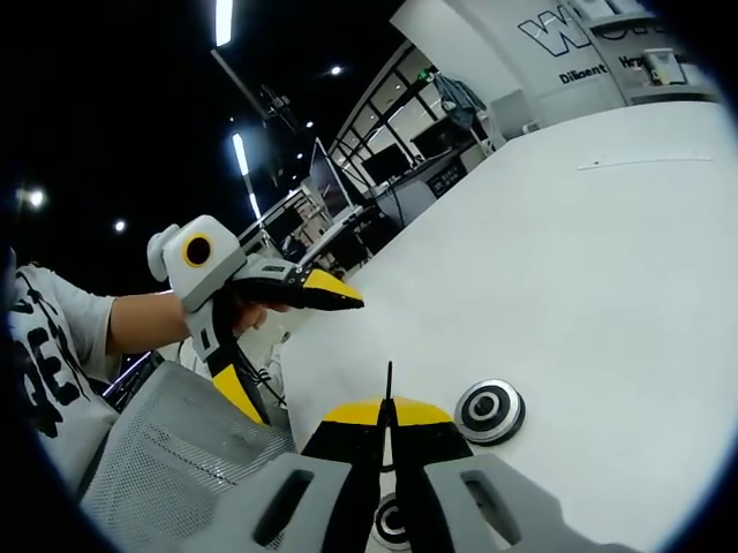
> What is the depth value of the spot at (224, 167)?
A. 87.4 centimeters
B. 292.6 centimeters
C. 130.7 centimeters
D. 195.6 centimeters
B. 292.6 centimeters
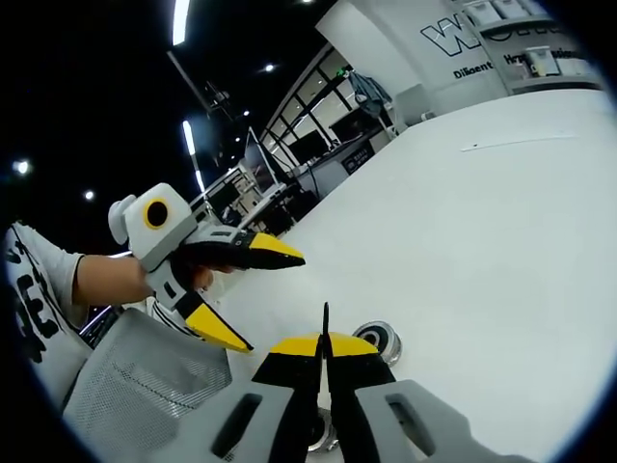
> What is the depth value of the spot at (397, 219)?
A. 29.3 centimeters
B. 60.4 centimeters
A. 29.3 centimeters
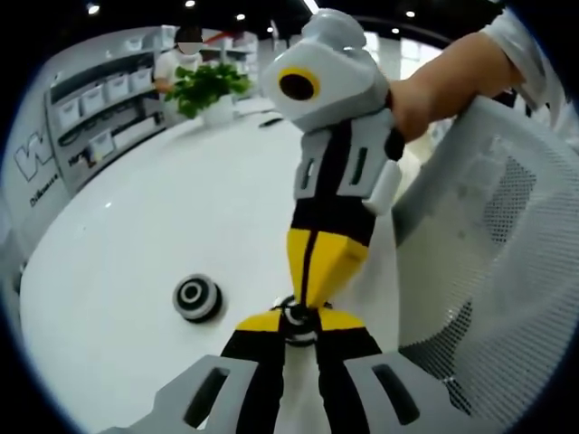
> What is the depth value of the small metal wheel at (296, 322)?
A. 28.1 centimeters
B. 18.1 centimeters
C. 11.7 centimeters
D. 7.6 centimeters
C. 11.7 centimeters
